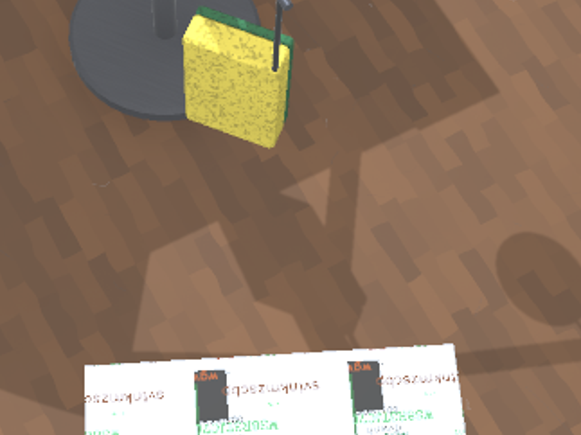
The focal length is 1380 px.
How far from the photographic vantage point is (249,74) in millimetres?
771

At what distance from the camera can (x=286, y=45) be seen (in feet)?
2.520

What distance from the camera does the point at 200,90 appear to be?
0.807 m

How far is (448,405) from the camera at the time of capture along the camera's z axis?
1.968 ft

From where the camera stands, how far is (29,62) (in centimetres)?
91.7

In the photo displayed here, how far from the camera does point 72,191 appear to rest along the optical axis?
877 mm

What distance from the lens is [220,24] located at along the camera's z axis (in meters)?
0.770
